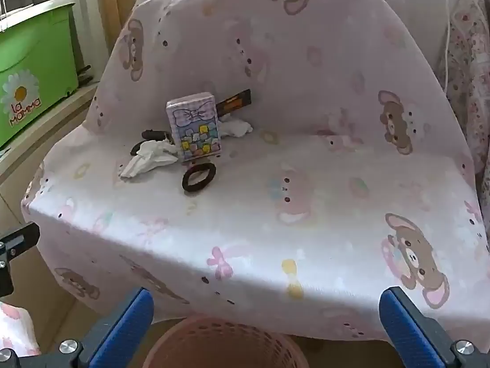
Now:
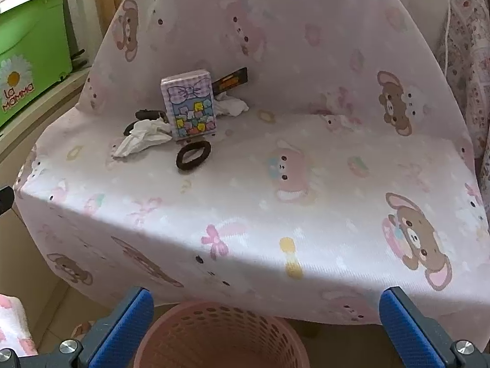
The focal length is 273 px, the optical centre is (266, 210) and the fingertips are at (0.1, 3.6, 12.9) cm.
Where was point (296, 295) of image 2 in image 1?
[298, 314]
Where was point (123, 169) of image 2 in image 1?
[130, 189]
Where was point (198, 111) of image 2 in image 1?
[203, 133]
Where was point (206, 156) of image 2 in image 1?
[211, 178]
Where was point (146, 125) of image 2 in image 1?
[152, 146]
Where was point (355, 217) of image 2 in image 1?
[355, 239]
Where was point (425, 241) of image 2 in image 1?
[423, 260]
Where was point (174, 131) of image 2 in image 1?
[179, 152]
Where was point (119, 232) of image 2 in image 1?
[127, 251]
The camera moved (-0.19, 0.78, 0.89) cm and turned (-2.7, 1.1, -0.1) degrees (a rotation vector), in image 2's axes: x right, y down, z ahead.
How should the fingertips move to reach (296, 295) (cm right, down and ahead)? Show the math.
Match in image 1: (298, 314)
Lens distortion: small
With the camera's turn undone = (298, 314) rotated by (2.7, -1.1, 0.1) degrees = (292, 299)
Parallax in x = 292 - 296 = -4 px, too small to triangulate
Estimated depth ~ 20.1 cm
Right of the camera ~ 2.3 cm
Down from the camera ~ 6.6 cm
Offset = (right, down, depth) - fingertips = (2.3, 6.6, 20.1) - (0.1, 3.6, 12.9) = (2.2, 3.0, 7.2) cm
Between the fingers? no
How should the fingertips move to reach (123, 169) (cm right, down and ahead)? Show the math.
Match in image 1: (130, 189)
Lens distortion: too large to triangulate
Estimated depth ~ 26.7 cm
Right of the camera ~ -15.7 cm
Down from the camera ~ -4.4 cm
Offset = (right, down, depth) - fingertips = (-15.7, -4.4, 26.7) - (0.1, 3.6, 12.9) = (-15.8, -8.0, 13.8) cm
Between the fingers? no
